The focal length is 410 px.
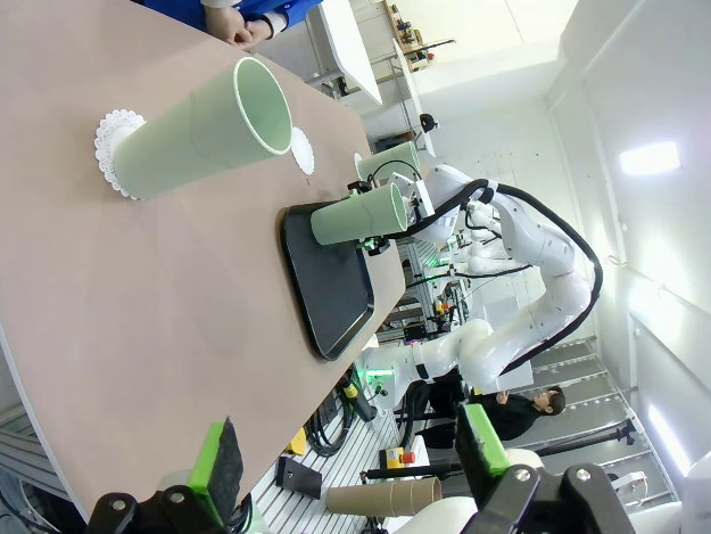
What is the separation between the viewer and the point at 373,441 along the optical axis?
1.152 m

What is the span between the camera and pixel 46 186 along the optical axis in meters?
0.261

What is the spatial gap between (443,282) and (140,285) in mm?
2823

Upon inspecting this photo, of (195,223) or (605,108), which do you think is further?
(605,108)

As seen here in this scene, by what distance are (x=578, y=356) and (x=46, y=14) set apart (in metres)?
5.781

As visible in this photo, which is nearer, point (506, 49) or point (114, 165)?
point (114, 165)

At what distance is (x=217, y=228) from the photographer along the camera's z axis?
47.7cm

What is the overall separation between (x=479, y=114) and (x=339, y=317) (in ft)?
16.069

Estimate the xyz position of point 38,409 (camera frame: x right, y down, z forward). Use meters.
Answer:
(-0.226, 0.100, 0.219)

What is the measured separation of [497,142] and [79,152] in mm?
5217

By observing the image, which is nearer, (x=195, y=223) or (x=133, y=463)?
(x=133, y=463)

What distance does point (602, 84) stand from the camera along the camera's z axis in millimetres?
3212

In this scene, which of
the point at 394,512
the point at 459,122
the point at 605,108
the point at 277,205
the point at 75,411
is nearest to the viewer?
the point at 75,411

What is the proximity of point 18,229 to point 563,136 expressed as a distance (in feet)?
18.125

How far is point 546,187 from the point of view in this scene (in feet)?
15.722

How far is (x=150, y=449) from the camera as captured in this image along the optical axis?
1.009 feet

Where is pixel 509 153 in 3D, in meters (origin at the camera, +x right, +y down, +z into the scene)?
(1.937, -1.440, 4.841)

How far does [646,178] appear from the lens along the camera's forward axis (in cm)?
284.7

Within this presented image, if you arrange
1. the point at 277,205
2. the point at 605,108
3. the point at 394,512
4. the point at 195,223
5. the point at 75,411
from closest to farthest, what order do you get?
the point at 75,411 → the point at 195,223 → the point at 277,205 → the point at 394,512 → the point at 605,108

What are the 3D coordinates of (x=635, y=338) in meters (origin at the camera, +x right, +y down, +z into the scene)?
(2.964, 0.747, 3.626)

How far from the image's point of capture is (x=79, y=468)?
0.235m

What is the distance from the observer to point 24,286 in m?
0.231

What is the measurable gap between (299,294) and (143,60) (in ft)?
1.297
